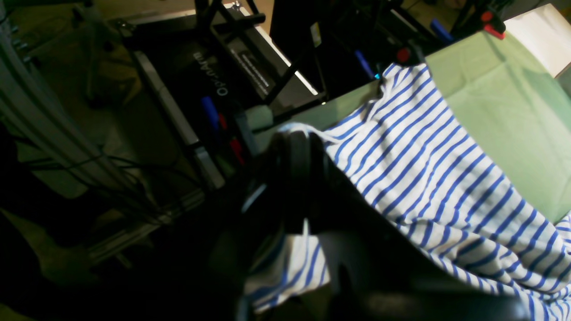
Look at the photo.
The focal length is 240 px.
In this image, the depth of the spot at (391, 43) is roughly 92.8cm.
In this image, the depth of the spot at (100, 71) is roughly 131.0cm.
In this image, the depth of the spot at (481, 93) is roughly 45.8cm.
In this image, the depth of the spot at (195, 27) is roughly 107.4cm.
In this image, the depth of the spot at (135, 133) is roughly 116.2cm.
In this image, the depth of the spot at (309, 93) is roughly 98.9cm.
